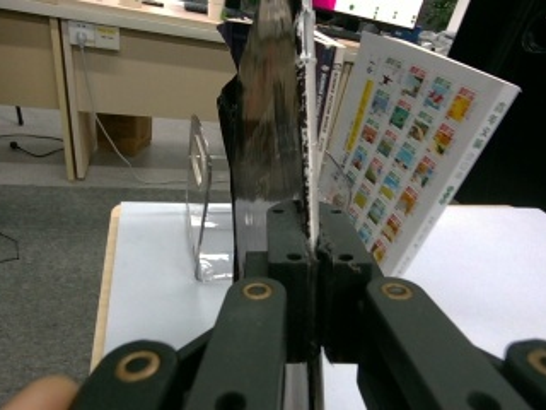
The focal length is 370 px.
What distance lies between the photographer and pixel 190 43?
4.826 ft

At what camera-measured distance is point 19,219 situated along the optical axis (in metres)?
1.390

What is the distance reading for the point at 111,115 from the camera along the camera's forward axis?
1.829 metres

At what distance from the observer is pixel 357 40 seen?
5.899ft

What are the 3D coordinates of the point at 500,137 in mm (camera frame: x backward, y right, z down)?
(-1515, 940, -278)

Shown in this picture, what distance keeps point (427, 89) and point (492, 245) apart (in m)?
0.351

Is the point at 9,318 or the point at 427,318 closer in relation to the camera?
the point at 427,318

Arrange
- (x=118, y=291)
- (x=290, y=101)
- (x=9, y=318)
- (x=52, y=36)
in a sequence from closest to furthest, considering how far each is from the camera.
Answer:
(x=290, y=101)
(x=118, y=291)
(x=9, y=318)
(x=52, y=36)

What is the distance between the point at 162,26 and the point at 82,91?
0.418 meters

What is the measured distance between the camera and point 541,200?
136.9 centimetres

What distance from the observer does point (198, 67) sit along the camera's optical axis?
5.043 ft

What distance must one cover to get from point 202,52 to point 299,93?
5.121 ft

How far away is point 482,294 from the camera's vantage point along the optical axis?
48.7 centimetres

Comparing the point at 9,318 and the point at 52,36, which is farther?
the point at 52,36

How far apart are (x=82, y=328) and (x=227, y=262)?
2.761ft

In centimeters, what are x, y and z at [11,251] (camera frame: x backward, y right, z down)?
(-124.6, -88.8, 16.0)

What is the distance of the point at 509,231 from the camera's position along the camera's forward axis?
0.650 meters

